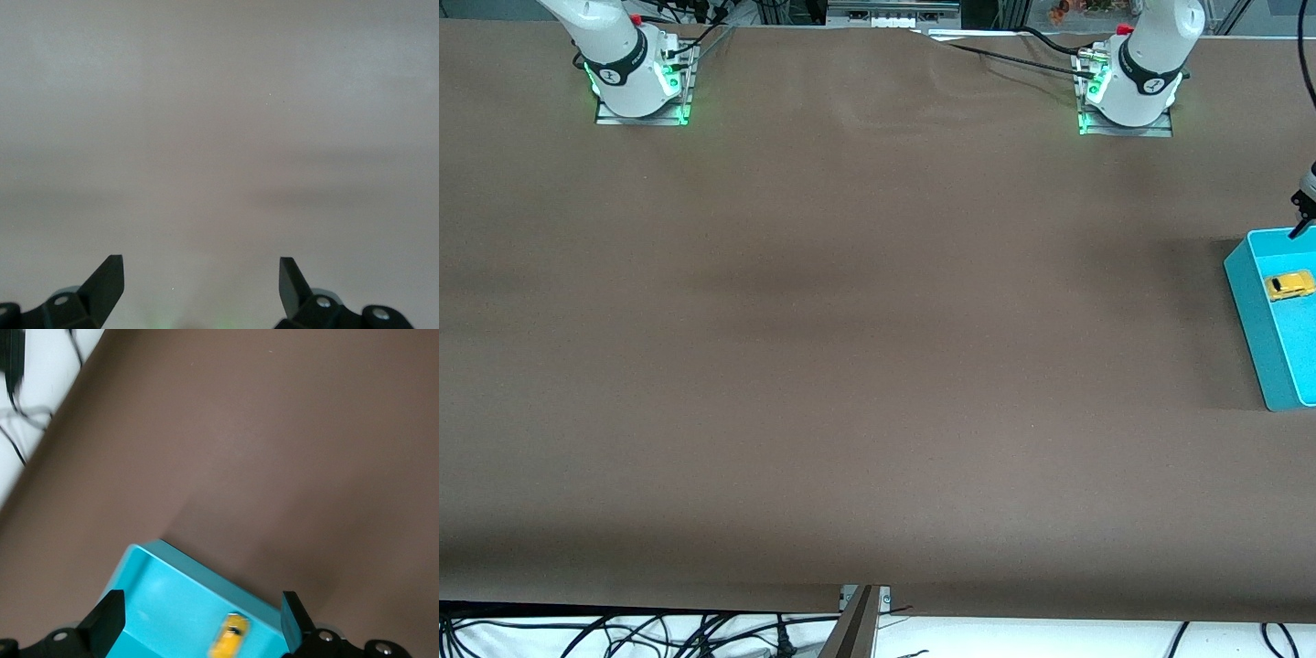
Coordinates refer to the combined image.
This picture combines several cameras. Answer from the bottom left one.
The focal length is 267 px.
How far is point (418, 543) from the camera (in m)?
0.475
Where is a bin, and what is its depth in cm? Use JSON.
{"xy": [171, 596], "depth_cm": 54.8}
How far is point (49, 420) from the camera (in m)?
0.541
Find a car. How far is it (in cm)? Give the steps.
Position in the image: (230, 637)
Opposite edges: (220, 633), (241, 643)
Size in pixels = sqrt((241 - 220)^2 + (643 - 633)^2) = 23 px
Actual size ≈ 4.5 cm
Distance = focal length * actual size / size in pixels = 267 * 4.5 / 23 = 52.2 cm
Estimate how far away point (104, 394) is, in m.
0.546
